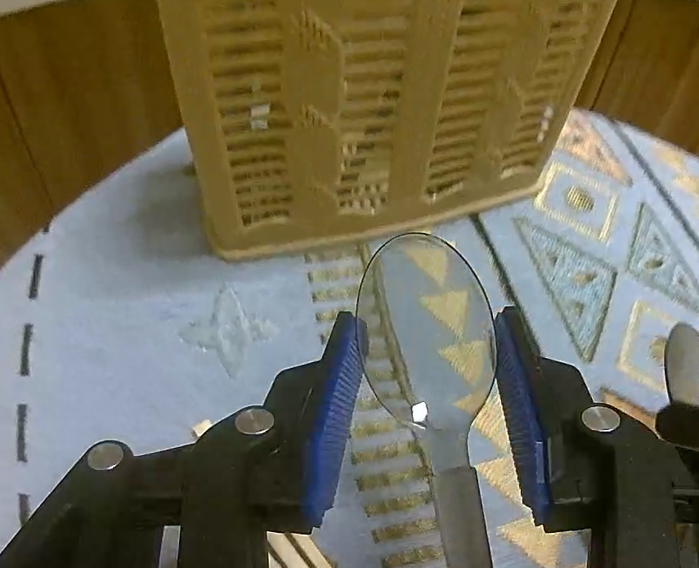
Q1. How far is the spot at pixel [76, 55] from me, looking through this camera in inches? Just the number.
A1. 12.4

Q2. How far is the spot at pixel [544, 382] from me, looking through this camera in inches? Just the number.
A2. 3.5

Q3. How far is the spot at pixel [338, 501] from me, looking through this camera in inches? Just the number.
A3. 7.0

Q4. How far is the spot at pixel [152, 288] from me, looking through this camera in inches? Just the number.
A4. 8.9

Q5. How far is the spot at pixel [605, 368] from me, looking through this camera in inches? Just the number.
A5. 8.1

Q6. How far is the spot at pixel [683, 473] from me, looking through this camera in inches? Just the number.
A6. 2.4

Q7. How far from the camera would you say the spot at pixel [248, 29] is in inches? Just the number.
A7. 5.5

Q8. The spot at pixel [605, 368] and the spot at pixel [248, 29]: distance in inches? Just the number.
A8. 7.9

